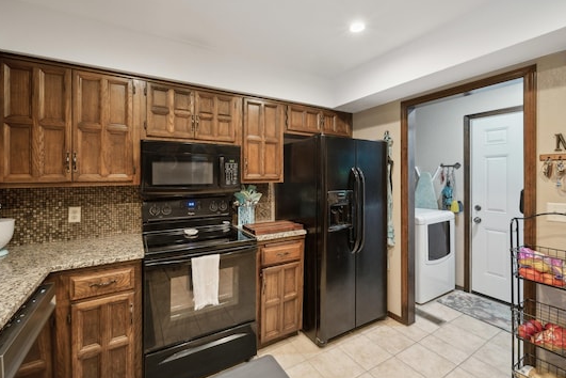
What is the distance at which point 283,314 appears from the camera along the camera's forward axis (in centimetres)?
237

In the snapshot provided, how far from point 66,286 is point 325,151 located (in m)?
2.01

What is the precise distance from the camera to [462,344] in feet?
7.74

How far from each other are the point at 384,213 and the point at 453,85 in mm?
1290

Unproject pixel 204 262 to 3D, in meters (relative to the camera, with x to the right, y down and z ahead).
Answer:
(-0.57, 0.52, 1.91)

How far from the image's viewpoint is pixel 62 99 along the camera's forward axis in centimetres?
182

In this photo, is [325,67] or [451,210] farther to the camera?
[451,210]

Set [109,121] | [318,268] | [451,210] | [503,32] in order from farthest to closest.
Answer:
1. [451,210]
2. [318,268]
3. [109,121]
4. [503,32]

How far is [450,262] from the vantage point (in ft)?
10.9

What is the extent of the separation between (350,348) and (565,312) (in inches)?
59.4

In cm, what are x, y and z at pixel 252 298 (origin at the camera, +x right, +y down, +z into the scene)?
(-25, 89, 217)

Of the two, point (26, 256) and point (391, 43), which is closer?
point (26, 256)

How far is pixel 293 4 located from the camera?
1703mm

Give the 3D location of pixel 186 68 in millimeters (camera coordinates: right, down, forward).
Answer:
(-789, -976, 2155)

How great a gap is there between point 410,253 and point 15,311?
2.88 meters

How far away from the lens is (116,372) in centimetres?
172

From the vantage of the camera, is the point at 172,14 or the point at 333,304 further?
the point at 333,304

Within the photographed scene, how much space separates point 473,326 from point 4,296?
3.56 metres

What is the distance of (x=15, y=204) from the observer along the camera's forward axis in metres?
1.93

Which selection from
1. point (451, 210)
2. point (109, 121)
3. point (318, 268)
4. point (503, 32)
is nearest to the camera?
point (503, 32)

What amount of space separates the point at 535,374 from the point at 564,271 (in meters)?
0.70

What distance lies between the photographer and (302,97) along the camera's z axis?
274 cm

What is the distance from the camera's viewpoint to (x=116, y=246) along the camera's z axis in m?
1.90
